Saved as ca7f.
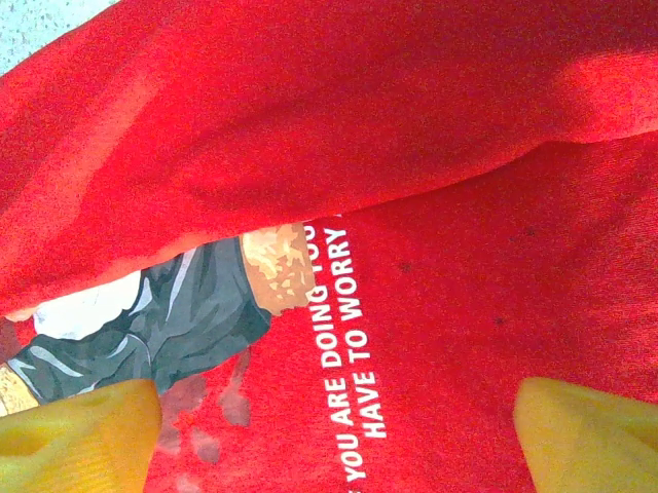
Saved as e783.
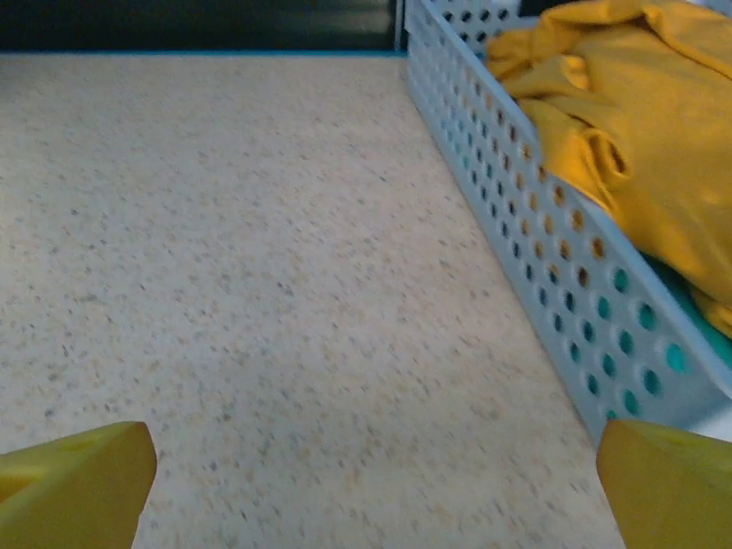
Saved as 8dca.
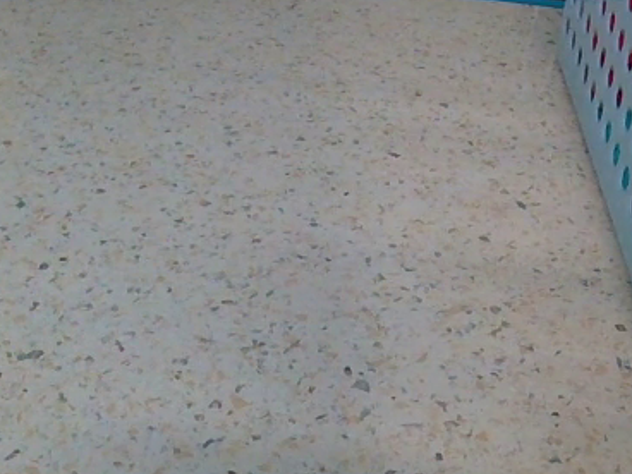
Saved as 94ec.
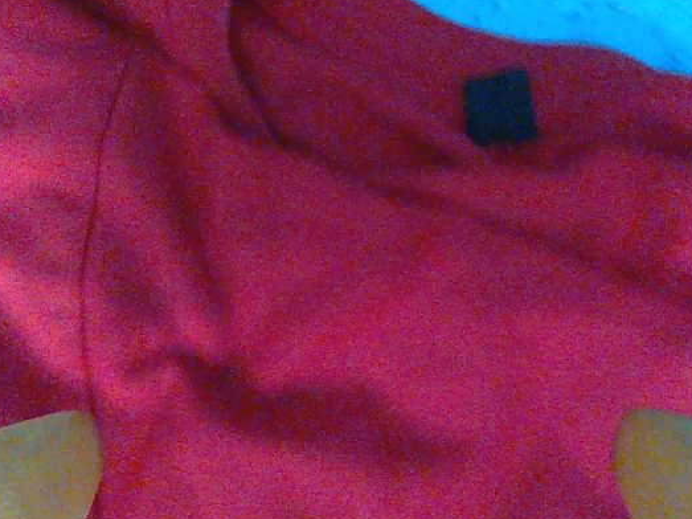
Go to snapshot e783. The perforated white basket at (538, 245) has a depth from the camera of 20 centimetres.
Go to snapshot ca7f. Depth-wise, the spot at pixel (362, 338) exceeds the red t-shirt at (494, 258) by 2 centimetres.
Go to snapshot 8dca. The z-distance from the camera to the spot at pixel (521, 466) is 18 centimetres.
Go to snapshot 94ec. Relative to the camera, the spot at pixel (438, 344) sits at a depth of 13 centimetres.
